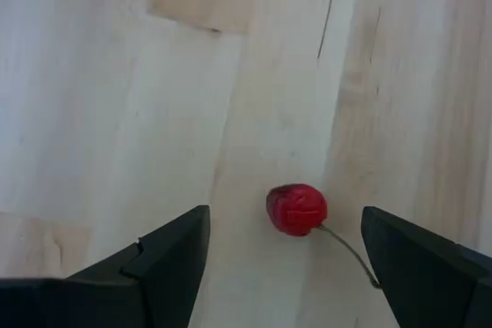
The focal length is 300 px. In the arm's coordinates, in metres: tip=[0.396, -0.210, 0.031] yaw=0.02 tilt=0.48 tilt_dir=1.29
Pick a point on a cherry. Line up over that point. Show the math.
Cherry: pixel (296, 209)
Spot straight below the gripper: (285, 217)
Gap right in the image ≈ 0.004 m
Gap up in the image ≈ 0.003 m
Image right, in the arm's axes = (cos(yaw), sin(yaw)) = (cos(0.02), sin(0.02)) = (1.000, 0.020)
Image up, in the arm's axes = (-sin(yaw), cos(yaw)) = (-0.020, 1.000)
Move = gap right × image right + gap up × image up = 0.004 × (1.000, 0.020) + 0.003 × (-0.020, 1.000) = (0.004, 0.003) m
Target = tip + move = (0.396, -0.210) + (0.004, 0.003) = (0.400, -0.207) m
Length of the move = √(0.004² + 0.003²) = 0.005 m
Lined up already (within 0.02 m)? 0.005 < 0.02, so yes
